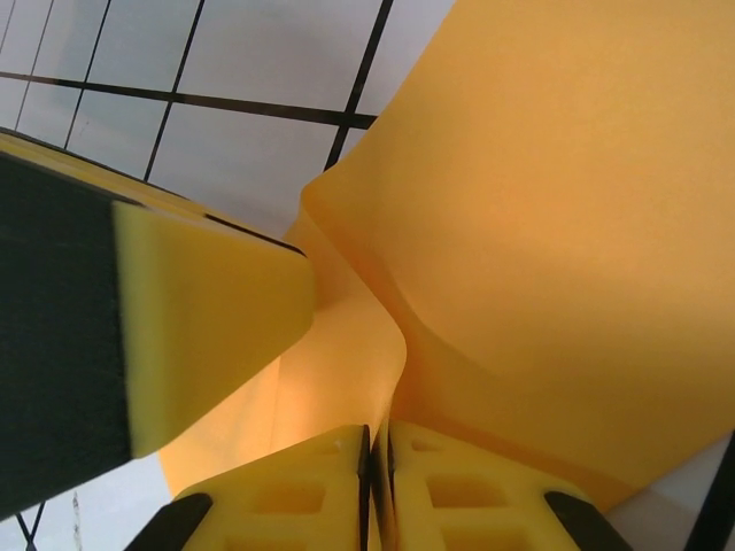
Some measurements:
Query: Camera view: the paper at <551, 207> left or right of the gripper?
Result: right
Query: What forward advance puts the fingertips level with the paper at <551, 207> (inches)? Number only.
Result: 0.6
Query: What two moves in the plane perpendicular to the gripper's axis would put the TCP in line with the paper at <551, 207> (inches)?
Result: 1.3 to the right; 1.8 up
